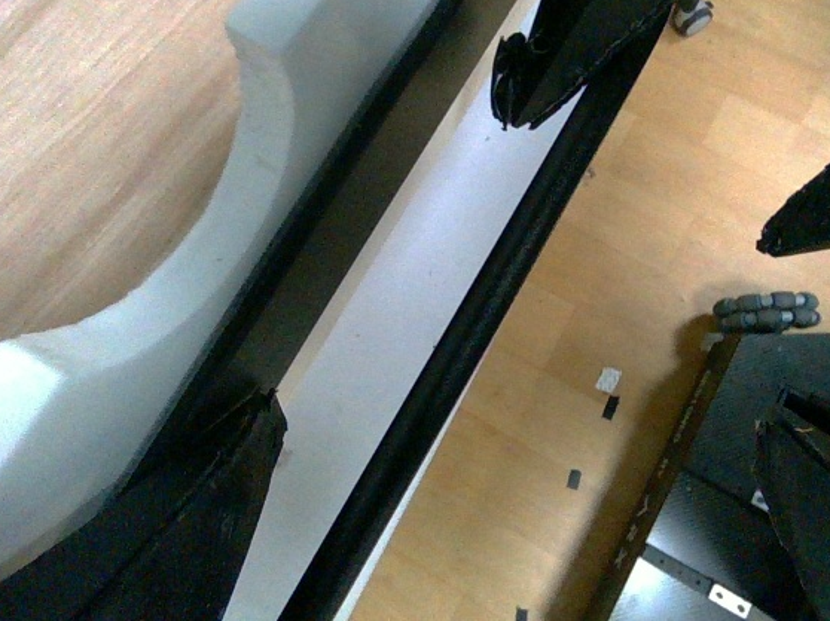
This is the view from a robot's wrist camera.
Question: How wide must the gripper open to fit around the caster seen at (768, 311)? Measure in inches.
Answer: 2.2

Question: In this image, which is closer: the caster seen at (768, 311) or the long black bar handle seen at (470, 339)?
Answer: long black bar handle

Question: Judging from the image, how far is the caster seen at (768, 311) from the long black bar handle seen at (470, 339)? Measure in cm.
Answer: 85.6

